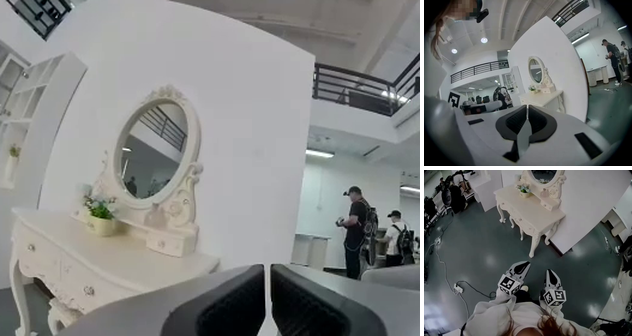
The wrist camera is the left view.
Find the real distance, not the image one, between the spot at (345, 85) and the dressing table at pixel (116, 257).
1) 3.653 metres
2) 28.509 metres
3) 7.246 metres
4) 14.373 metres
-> 1
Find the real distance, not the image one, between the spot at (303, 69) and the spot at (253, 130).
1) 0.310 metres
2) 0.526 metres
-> 2
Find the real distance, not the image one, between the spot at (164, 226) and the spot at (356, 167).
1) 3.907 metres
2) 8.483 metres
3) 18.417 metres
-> 1
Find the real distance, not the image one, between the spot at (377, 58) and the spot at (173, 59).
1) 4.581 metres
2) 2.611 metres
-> 1
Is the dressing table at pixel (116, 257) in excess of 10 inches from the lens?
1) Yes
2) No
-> 1
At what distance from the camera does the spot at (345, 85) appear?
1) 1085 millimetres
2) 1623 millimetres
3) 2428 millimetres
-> 3
